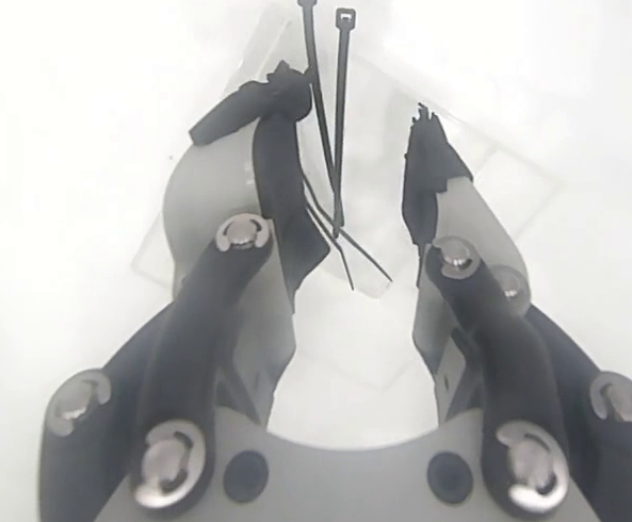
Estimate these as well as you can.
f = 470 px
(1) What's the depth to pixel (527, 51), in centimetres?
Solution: It's 14.5 centimetres away.
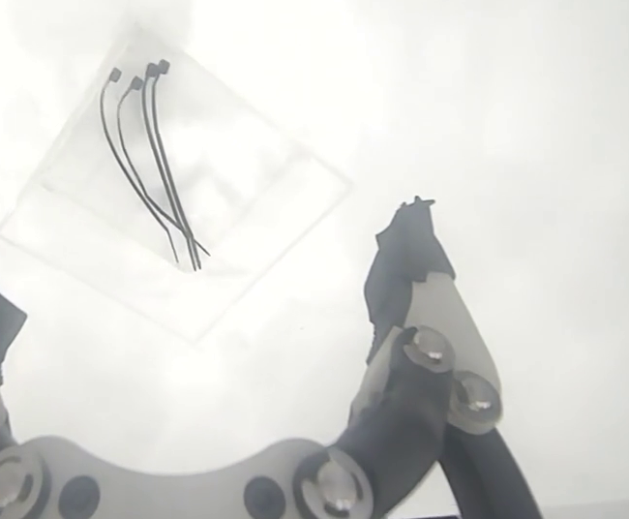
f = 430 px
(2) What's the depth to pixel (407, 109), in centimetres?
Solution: It's 19.7 centimetres away.
